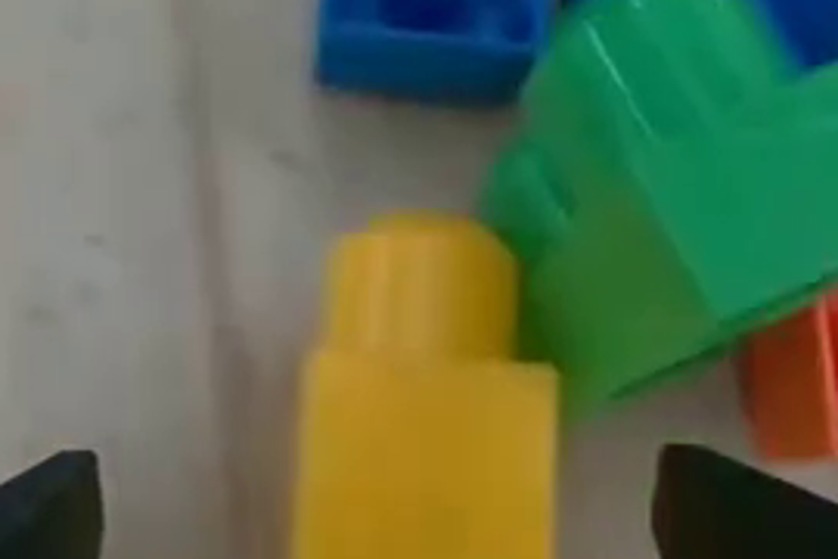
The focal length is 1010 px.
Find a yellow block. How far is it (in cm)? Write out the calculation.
Pixel: (426, 486)
Edges: (297, 443), (558, 451)
Size in pixels = √((558 - 297)² + (451 - 443)²) = 261 px
Actual size ≈ 3.2 cm
Depth = focal length · actual size / size in pixels = 1010 · 3.2 / 261 = 12.4 cm
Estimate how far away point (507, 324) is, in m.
0.14
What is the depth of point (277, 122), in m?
0.16
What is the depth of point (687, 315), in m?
0.10
